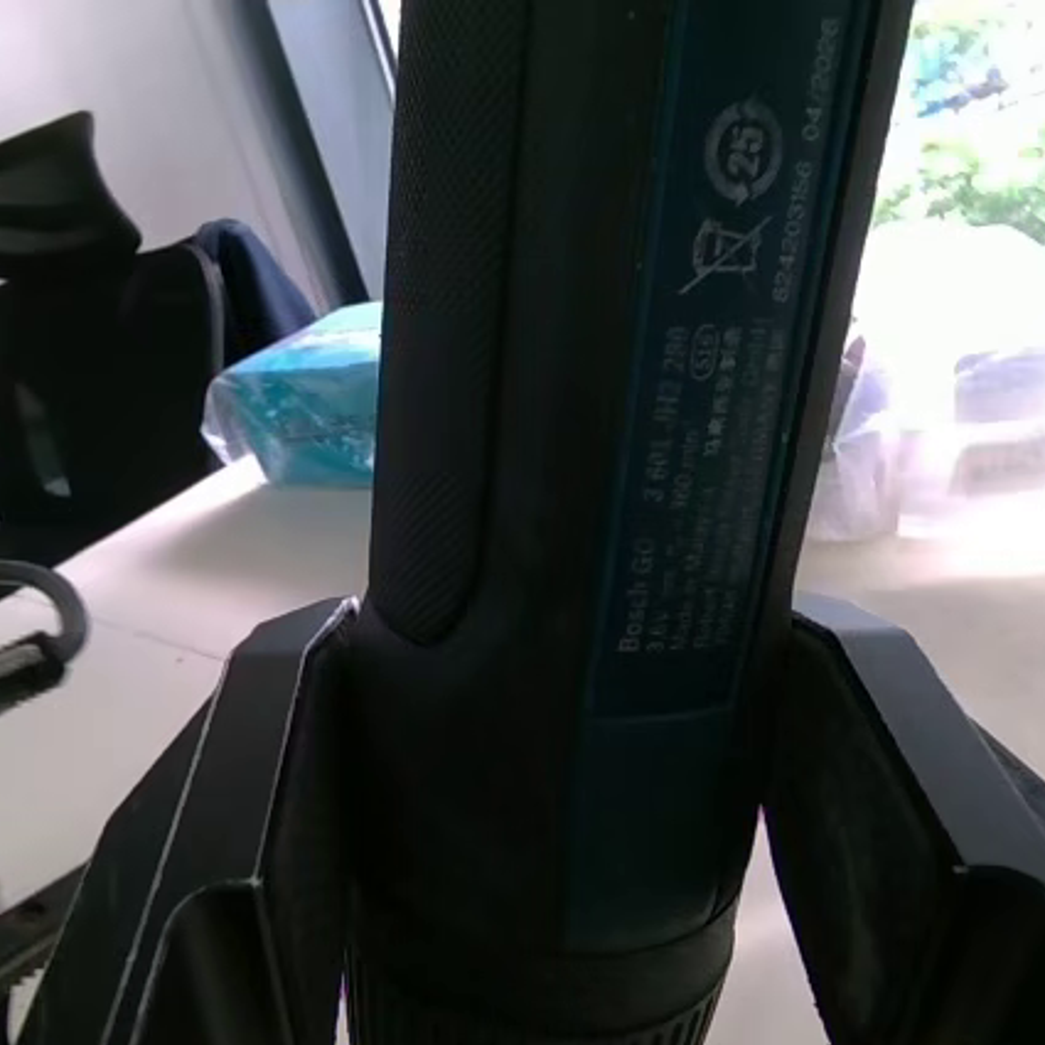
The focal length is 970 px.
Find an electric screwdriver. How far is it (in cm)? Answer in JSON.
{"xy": [633, 183], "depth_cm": 5.8}
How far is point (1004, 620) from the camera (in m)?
0.338
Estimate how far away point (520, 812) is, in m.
0.074
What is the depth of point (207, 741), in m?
0.068
